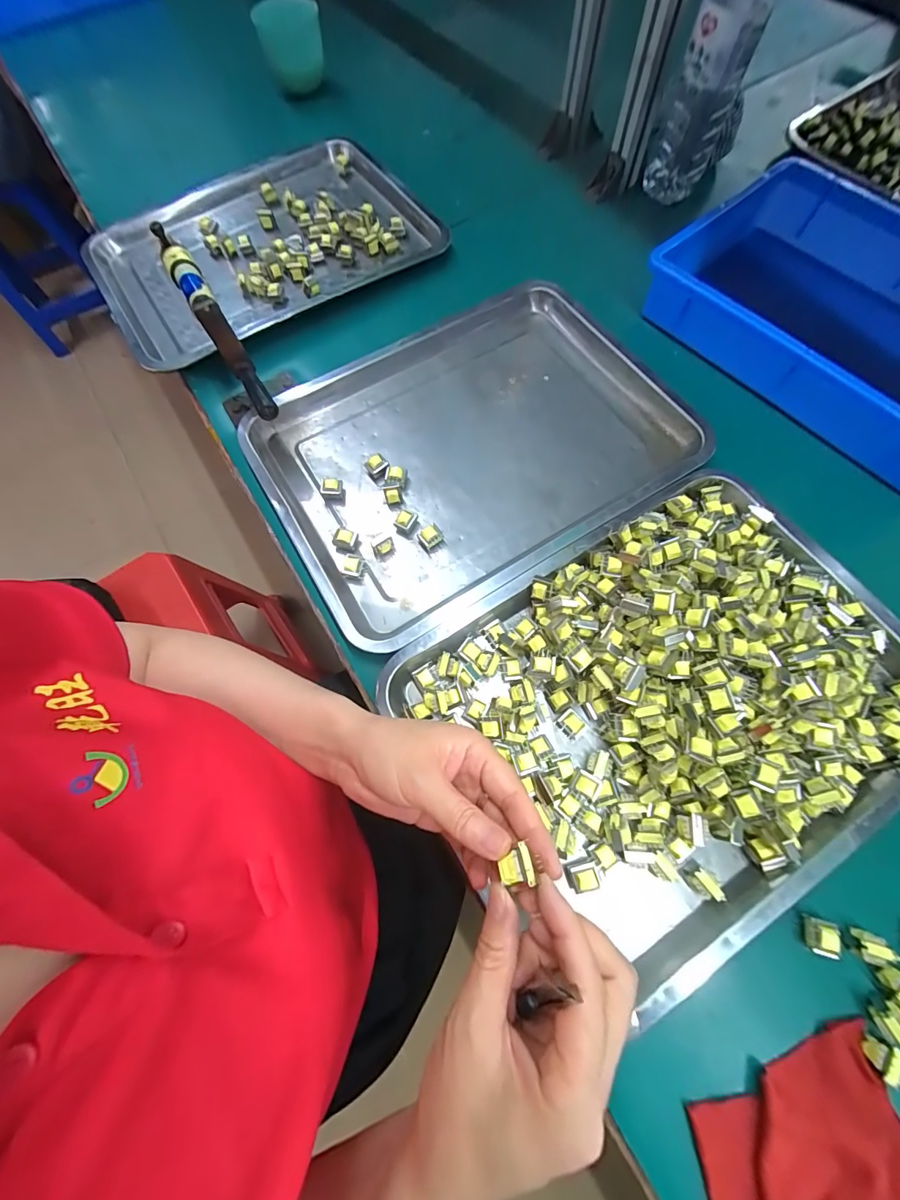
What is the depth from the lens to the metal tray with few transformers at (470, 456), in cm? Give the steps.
Edges: (306, 570), (641, 367)
Actual size across the view ~ 39.4 cm
Size in pixels = sqrt((641 - 306)**2 + (570 - 367)**2) = 392 px
Focal length ~ 410 px
Distance from the camera = focal length * actual size / size in pixels = 410 * 39.4 / 392 = 41.2 cm
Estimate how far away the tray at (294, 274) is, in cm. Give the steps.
Edges: (110, 314), (401, 185)
Actual size across the view ~ 40.2 cm
Size in pixels = sqrt((401 - 110)**2 + (314 - 185)**2) = 318 px
Distance from the camera = focal length * actual size / size in pixels = 410 * 40.2 / 318 = 51.8 cm
